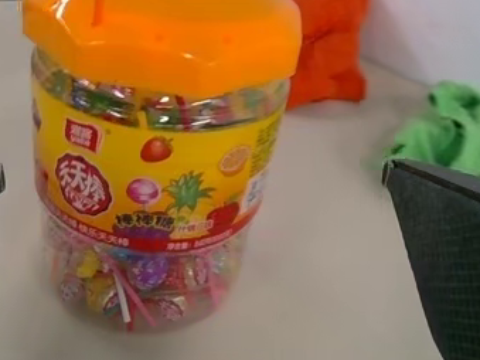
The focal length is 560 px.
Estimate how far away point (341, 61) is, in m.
0.649
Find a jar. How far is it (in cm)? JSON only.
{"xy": [160, 98], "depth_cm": 26.2}
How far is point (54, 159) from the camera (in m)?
0.303
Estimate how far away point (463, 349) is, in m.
0.076
